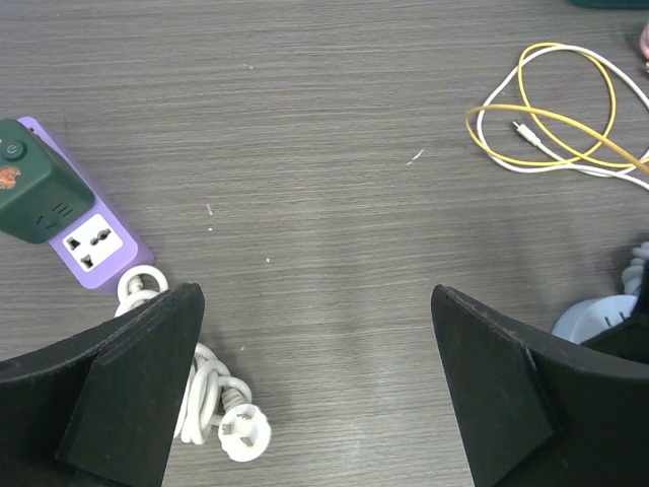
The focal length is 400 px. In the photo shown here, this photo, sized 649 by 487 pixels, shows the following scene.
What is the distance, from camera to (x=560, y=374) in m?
0.072

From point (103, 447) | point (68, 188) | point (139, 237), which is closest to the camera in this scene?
point (103, 447)

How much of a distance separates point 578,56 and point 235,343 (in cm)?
42.3

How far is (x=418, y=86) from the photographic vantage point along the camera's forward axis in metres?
0.375

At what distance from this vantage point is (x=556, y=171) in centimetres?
35.8

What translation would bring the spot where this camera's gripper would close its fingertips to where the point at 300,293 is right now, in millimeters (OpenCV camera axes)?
(-17, 21, 174)

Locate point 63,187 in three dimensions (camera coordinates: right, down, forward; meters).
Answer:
(-0.175, -0.039, 0.264)

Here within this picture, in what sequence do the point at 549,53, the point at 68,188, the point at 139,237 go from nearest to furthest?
1. the point at 68,188
2. the point at 139,237
3. the point at 549,53

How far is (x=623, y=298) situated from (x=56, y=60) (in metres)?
0.530

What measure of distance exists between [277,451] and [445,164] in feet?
0.899

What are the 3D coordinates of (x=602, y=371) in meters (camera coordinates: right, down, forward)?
(0.048, 0.022, 0.068)

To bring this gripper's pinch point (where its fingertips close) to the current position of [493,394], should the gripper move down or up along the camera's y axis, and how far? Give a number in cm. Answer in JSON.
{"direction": "down", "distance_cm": 1.9}

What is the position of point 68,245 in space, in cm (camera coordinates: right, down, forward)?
(-19.1, 0.0, 29.4)

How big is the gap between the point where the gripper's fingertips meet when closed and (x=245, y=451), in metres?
0.160

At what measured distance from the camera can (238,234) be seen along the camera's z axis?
333 mm

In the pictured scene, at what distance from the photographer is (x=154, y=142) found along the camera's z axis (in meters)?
0.351

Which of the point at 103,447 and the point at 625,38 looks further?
the point at 625,38

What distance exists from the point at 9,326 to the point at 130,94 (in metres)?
0.219

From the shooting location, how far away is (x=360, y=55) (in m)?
0.381

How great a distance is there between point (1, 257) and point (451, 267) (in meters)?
0.370

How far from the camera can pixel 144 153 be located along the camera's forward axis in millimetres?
348

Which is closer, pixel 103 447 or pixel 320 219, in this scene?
pixel 103 447

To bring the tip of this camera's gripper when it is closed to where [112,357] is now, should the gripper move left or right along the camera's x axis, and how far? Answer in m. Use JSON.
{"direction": "left", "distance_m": 0.042}

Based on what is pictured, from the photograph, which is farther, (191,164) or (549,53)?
(549,53)

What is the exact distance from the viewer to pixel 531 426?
8.1 cm

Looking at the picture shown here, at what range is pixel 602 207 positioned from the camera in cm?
35.1

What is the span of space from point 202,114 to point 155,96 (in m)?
0.047
